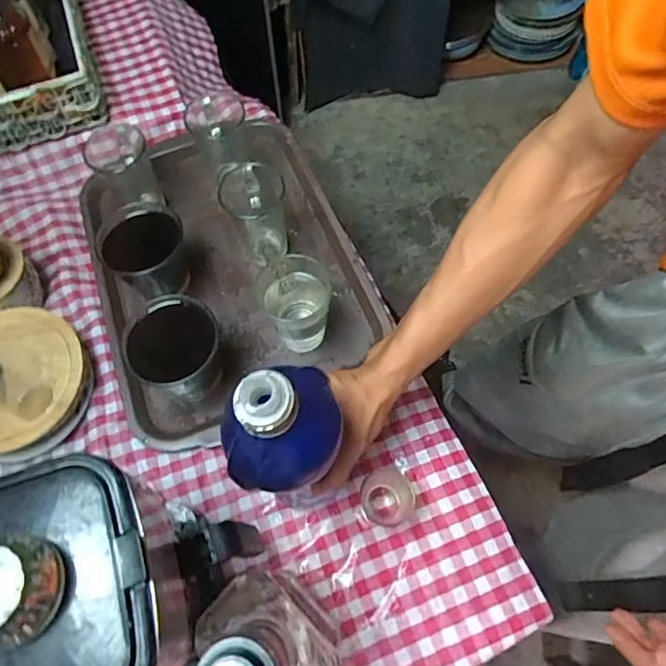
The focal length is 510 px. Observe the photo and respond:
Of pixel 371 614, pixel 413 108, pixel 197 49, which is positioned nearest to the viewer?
pixel 371 614

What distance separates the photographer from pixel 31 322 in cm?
53.4

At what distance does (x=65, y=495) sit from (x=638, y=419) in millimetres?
437

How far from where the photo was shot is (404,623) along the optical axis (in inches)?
18.74

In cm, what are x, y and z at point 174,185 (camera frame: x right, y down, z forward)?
(-21.8, -20.4, 68.0)

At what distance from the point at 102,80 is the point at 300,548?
665mm

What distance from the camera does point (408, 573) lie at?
49.2cm

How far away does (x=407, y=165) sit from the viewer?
5.063 ft

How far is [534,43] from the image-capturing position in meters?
1.578

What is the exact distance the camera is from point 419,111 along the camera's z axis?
5.242 feet

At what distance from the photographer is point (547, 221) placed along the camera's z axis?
1.237 feet

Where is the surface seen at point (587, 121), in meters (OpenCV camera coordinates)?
(0.161, -0.135, 0.329)

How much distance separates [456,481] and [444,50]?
4.889ft

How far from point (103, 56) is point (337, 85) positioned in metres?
0.990

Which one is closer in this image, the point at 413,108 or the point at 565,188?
the point at 565,188

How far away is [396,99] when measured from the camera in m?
1.626

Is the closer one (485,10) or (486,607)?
(486,607)

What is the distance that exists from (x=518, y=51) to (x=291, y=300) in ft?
4.833

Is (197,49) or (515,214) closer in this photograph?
(515,214)

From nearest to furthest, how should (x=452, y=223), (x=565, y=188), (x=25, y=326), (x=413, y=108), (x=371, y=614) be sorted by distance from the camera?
(x=565, y=188) < (x=371, y=614) < (x=25, y=326) < (x=452, y=223) < (x=413, y=108)

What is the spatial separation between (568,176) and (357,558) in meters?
0.374

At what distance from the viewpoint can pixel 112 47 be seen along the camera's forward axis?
0.733 m

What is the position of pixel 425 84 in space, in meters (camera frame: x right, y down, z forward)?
(0.302, -0.814, 1.652)
